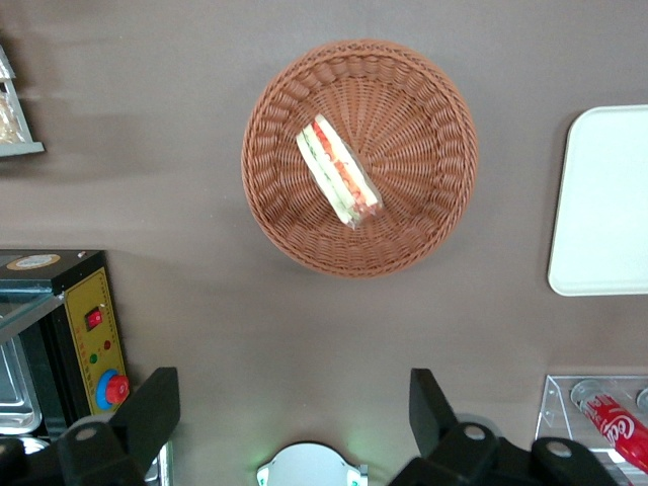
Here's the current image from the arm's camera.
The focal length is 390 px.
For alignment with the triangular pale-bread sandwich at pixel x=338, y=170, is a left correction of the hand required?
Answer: nope
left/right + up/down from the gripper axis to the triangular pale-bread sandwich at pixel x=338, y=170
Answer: right by 28 millimetres, then up by 92 millimetres
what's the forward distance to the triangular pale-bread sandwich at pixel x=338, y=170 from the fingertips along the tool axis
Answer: 308 millimetres
